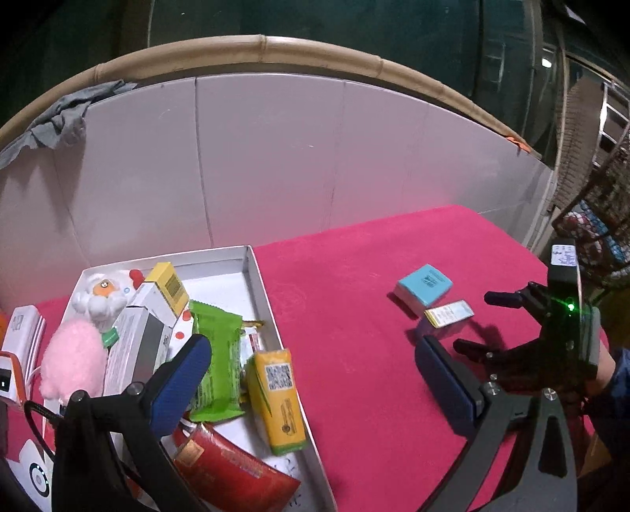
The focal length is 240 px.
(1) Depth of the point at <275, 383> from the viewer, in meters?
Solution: 0.140 m
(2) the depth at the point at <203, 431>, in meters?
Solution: 0.118 m
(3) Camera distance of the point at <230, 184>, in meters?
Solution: 0.287 m
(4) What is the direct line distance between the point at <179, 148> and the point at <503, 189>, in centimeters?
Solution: 104.8 cm
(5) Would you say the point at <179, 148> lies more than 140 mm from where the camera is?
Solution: Yes
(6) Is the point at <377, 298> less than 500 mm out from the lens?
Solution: Yes
